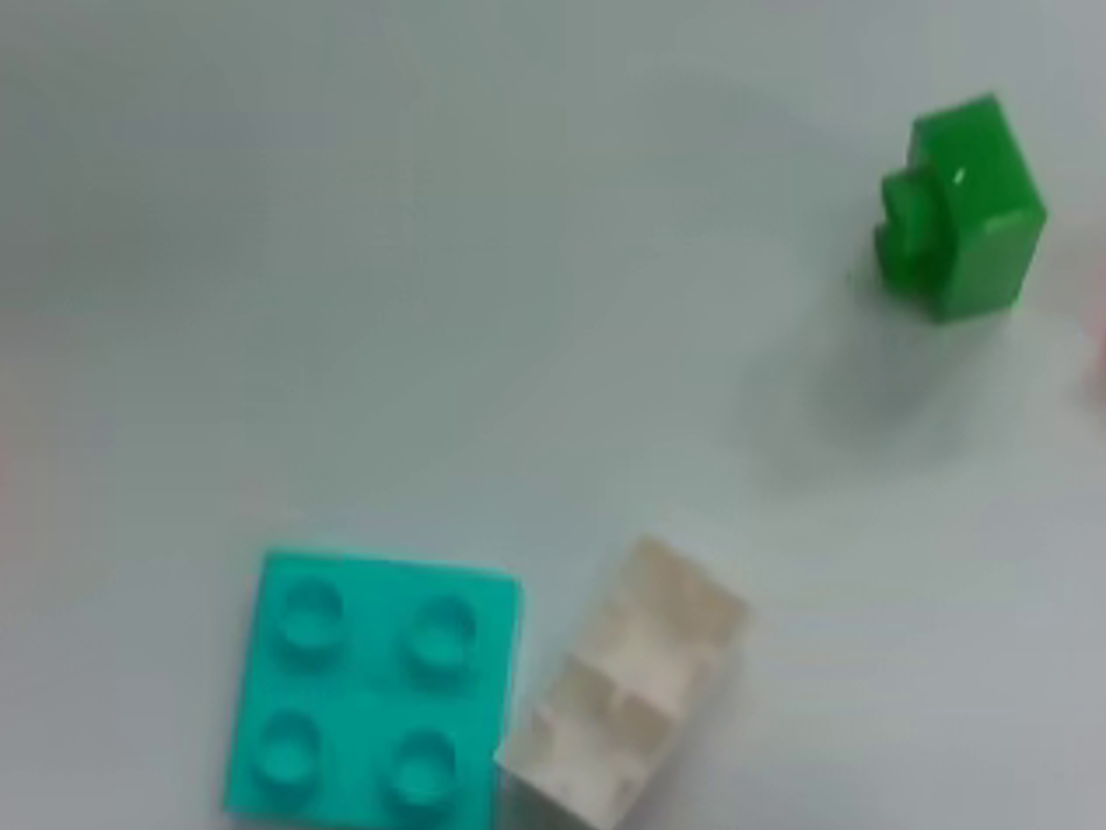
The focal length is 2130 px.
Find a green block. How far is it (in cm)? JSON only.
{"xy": [960, 232], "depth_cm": 22.9}
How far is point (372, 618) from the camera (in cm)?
24.6
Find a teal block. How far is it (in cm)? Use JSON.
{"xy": [369, 723], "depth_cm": 24.2}
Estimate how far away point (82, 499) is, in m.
0.266
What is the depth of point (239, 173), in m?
0.277
